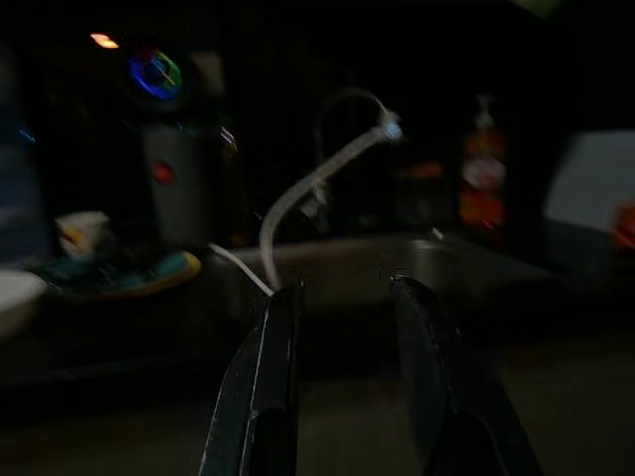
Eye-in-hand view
how far away is the spot at pixel (452,192) from the camera in this shot
1) 385 mm 2) 243 mm 3) 610 mm 4) 968 mm
Answer: 4
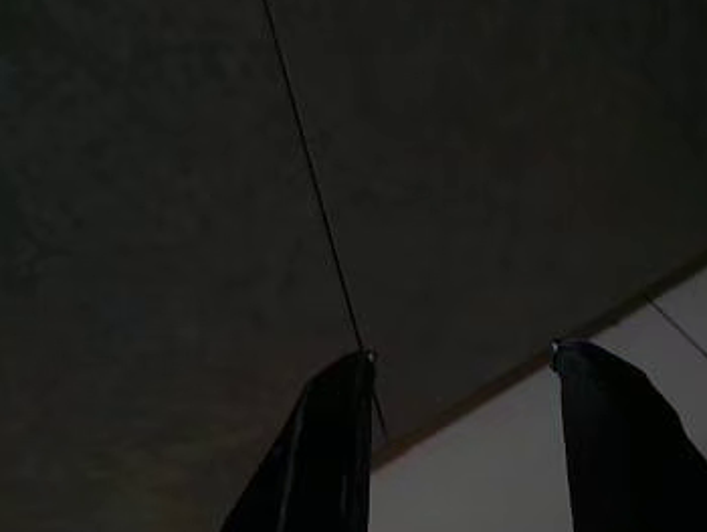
how far away is the spot at pixel (174,92) from the camera in this shot
1) 260 mm 2) 458 mm 3) 148 mm
Answer: 2
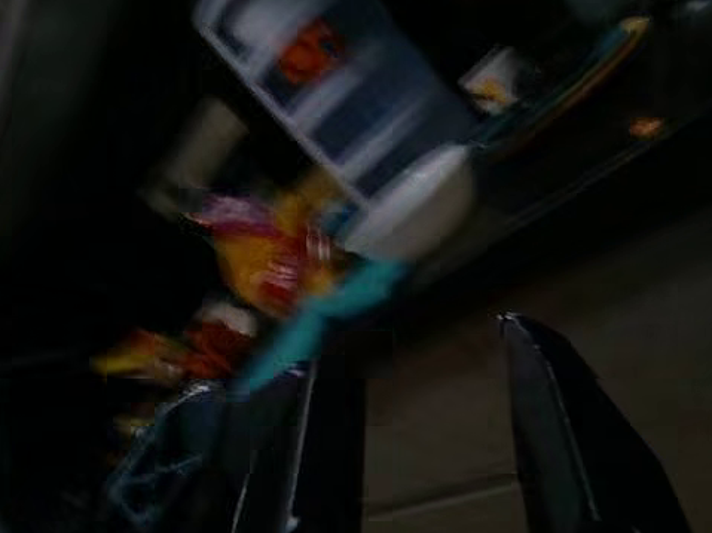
how far away is the spot at pixel (431,373) from the camera in this shot
1) 369 mm 2) 596 mm
Answer: 2
